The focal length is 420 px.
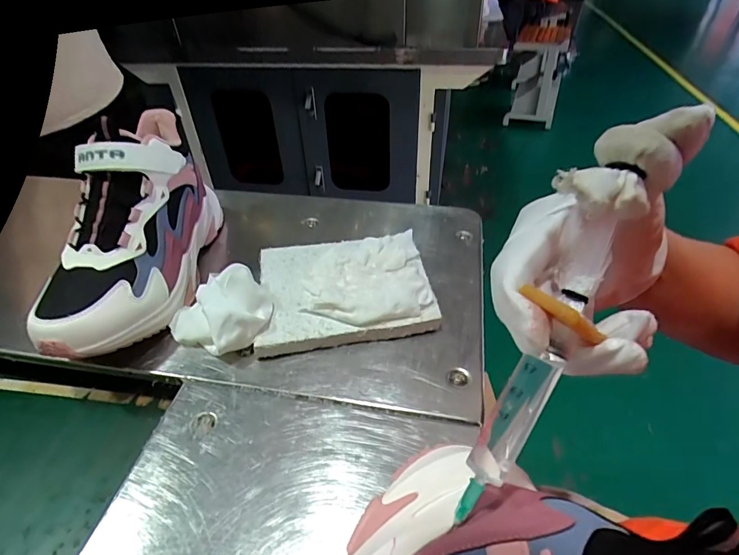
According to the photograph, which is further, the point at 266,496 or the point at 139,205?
the point at 139,205

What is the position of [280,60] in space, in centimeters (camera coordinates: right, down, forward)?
(-27.9, -68.4, 133.8)

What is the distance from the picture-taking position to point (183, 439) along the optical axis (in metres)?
0.30

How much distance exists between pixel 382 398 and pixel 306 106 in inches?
54.12

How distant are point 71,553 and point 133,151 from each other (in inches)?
12.11

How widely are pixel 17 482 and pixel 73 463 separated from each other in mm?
39

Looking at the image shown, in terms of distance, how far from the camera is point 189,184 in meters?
0.44

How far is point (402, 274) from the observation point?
15.05 inches

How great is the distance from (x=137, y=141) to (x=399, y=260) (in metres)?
0.26

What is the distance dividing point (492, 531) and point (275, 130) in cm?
155.5

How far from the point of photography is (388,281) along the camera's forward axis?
0.38 metres

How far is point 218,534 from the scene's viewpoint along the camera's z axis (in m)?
0.26

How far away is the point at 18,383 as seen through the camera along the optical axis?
0.39 metres

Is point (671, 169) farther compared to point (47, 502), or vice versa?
point (47, 502)

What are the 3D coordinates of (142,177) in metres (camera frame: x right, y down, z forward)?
(-0.203, -0.089, 0.379)

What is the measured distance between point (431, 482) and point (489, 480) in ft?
0.12

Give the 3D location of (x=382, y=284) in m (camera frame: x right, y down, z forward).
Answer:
(0.012, 0.006, 0.379)

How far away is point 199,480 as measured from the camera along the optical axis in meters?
0.28

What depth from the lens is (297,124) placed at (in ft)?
4.94

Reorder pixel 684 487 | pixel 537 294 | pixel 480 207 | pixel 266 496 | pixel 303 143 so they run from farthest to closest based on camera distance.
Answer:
pixel 480 207 > pixel 303 143 > pixel 684 487 > pixel 266 496 > pixel 537 294

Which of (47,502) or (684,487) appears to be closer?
(47,502)

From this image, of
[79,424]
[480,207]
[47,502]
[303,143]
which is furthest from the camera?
[480,207]

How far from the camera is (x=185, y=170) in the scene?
434 millimetres
